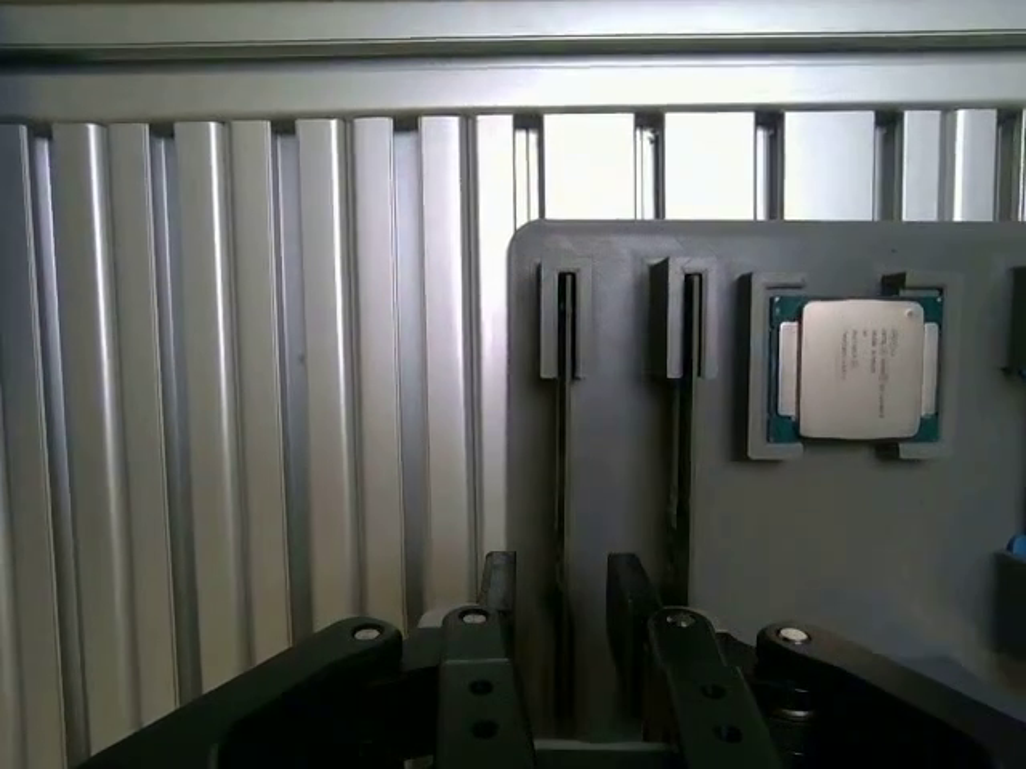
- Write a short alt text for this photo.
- A black gripper over a grey fixture that holds a silver and green processor chip, on a grooved metal surface.
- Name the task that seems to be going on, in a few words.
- Handling or sorting computer parts
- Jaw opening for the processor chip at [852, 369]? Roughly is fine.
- 4 cm.
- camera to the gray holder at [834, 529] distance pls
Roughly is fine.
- 21 cm.
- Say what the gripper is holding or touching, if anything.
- The gripper's jaws are open and don't appear to be holding anything.
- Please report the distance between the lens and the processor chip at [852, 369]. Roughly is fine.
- 19 cm.
